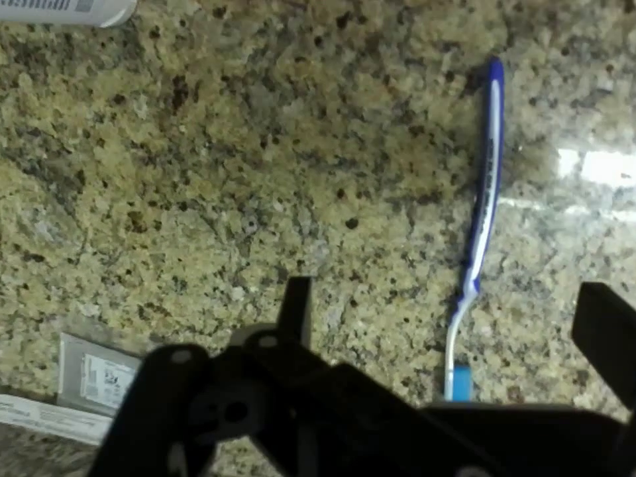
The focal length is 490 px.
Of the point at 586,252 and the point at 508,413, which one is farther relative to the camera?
the point at 586,252

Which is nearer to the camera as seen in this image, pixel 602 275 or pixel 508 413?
pixel 508 413

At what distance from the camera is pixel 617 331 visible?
0.129 meters

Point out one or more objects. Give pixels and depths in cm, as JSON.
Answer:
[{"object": "plastic packet", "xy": [103, 380], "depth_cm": 34.1}, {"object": "toothbrush", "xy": [489, 173], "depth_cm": 22.0}]

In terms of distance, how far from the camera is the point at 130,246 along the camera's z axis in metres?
0.300

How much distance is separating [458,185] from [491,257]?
42 millimetres

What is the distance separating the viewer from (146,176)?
28.1 cm

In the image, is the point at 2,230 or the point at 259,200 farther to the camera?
the point at 2,230

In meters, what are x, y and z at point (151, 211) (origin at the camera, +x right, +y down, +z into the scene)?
(-0.095, -0.015, 0.288)

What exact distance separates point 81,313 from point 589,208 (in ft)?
1.013

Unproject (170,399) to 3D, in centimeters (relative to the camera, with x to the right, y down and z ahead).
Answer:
(-2.8, 3.1, 9.6)

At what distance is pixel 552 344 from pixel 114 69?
273 millimetres

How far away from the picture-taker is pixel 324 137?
0.808 ft

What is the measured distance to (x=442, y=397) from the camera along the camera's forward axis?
0.915 ft

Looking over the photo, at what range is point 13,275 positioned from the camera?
1.092ft

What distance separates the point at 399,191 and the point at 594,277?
10.7cm

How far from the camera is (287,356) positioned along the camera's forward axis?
0.111 meters

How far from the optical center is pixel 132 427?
8.9cm
